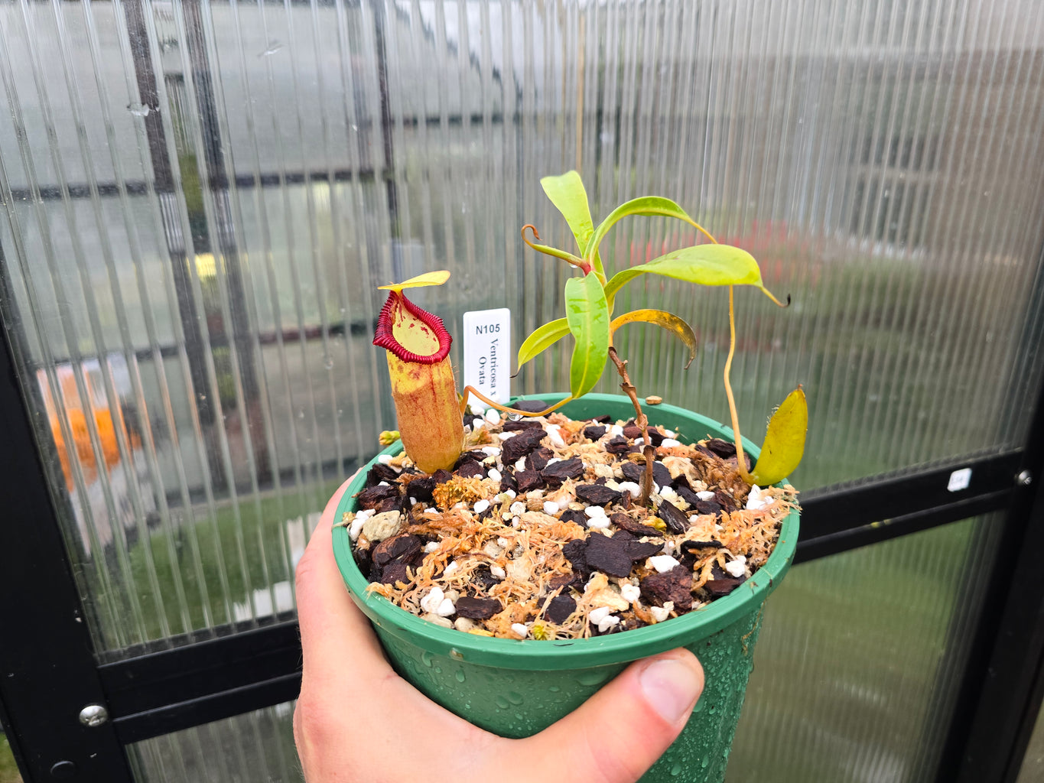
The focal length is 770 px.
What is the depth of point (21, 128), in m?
0.30
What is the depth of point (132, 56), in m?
0.30
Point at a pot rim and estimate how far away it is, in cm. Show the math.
Position in the image: (568, 648)
Endpoints: (361, 610), (784, 572)
Size in the image = sqrt((784 - 361)^2 + (610 - 572)^2) = 425 px
True size ≈ 12.5 cm
Distance = focal length * true size / size in the image = 770 * 12.5 / 425 = 22.6 cm
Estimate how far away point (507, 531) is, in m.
0.27
